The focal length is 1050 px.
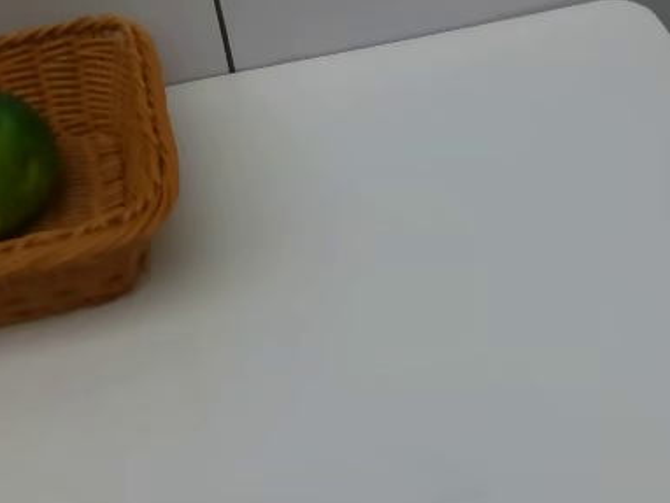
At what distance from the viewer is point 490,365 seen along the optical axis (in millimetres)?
492

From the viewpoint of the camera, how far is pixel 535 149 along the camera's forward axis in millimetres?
612

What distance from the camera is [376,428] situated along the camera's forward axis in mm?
472

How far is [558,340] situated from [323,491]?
0.137m

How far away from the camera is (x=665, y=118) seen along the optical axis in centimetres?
61.9

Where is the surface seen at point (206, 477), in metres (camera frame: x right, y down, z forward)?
(-0.057, 0.100, 0.462)

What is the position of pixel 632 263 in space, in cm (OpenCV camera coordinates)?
(15.1, 0.6, 53.3)

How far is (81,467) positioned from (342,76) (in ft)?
1.062

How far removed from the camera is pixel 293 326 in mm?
526

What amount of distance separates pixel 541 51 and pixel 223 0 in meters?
0.203

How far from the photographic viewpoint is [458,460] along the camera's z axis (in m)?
0.453

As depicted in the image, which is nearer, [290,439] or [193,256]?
[290,439]

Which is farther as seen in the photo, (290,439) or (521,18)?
(521,18)

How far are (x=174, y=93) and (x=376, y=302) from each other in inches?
9.50

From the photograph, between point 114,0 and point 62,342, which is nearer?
point 62,342

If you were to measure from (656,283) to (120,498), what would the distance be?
276mm

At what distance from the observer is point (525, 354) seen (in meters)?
0.494

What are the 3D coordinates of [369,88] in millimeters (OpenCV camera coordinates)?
(22, -103, 678)

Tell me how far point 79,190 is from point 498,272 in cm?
24.4

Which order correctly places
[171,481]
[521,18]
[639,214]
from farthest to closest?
[521,18], [639,214], [171,481]

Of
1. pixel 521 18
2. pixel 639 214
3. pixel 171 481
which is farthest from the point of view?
pixel 521 18

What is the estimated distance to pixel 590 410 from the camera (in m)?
0.465

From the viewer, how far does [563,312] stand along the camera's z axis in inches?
20.16
